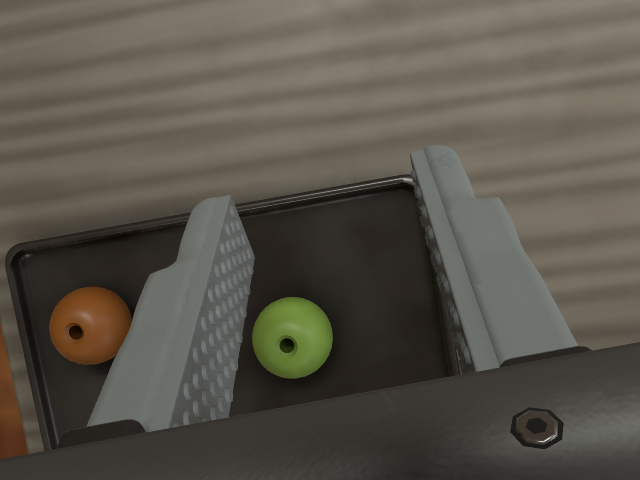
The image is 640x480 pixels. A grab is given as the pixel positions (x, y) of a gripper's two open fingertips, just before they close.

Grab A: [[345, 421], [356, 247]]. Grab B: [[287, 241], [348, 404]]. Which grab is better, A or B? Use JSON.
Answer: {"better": "B", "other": "slips"}

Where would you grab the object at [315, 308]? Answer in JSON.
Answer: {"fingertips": [[244, 294], [351, 367]]}

